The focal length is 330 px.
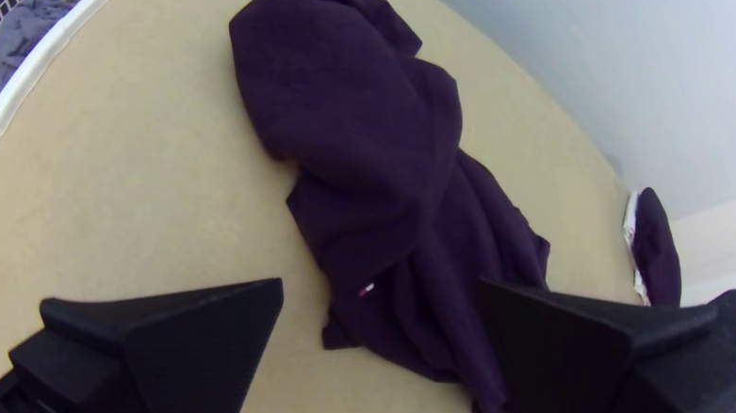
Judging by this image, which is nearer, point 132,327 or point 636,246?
point 132,327

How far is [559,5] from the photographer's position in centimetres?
44.2

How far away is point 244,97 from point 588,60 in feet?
2.196

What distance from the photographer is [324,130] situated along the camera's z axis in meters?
0.185

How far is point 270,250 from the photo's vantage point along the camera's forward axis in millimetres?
215

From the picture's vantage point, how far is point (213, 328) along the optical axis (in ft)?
0.216

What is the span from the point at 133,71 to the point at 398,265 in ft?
0.829

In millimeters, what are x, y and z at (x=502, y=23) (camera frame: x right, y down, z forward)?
(262, -362, 525)

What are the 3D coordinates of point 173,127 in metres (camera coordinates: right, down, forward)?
(-0.141, -0.057, 0.201)

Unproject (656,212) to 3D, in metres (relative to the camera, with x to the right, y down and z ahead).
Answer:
(0.618, 0.013, 0.493)

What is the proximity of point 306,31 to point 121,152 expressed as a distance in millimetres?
156

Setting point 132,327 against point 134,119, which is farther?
point 134,119

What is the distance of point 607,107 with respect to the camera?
23.30 inches

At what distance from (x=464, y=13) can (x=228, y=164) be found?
0.551 metres

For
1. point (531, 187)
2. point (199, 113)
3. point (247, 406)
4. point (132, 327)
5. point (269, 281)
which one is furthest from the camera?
point (531, 187)

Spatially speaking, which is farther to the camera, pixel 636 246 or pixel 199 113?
pixel 636 246

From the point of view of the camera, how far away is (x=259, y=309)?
8.9cm

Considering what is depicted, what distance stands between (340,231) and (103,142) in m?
0.184

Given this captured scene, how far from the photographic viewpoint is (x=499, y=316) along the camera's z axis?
0.288 ft

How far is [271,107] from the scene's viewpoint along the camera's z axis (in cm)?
19.5

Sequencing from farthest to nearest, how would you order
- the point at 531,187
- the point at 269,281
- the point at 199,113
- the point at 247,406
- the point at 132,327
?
1. the point at 531,187
2. the point at 199,113
3. the point at 247,406
4. the point at 269,281
5. the point at 132,327

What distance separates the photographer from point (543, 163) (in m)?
0.417

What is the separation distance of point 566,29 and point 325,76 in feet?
1.867
